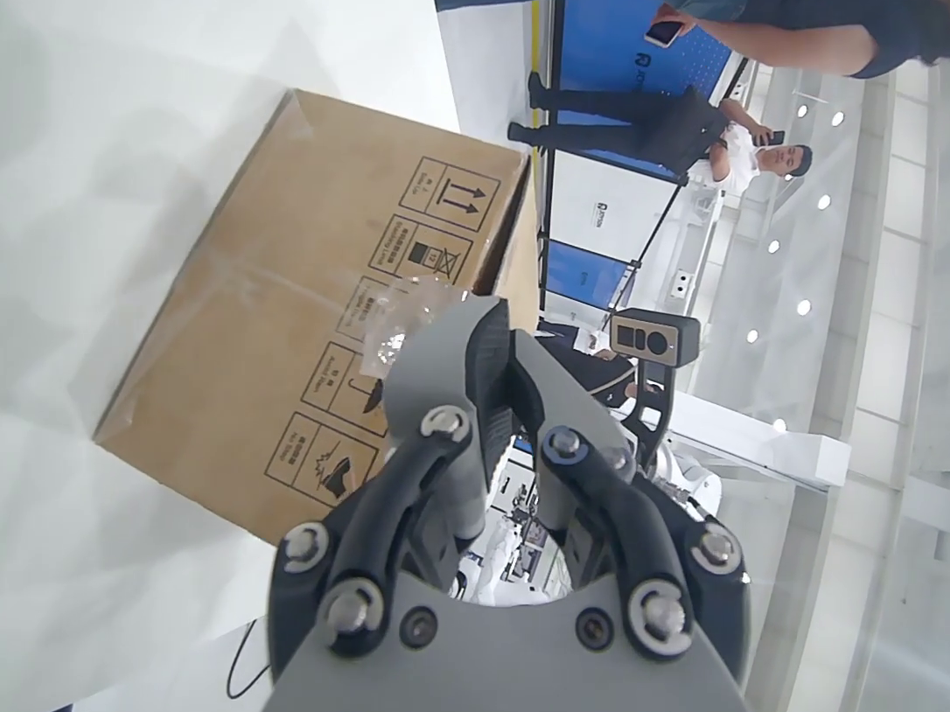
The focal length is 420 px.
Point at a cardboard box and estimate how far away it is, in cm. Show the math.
Location: (246, 405)
Edges: (231, 520), (452, 134)
Apparent span = sqrt((452 - 231)^2 + (520 - 134)^2) = 445 px
True span: about 23.1 cm
Depth = focal length * true span / apparent span = 420 * 23.1 / 445 = 21.8 cm
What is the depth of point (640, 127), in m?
2.36
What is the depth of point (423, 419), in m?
0.09
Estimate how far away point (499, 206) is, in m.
0.22
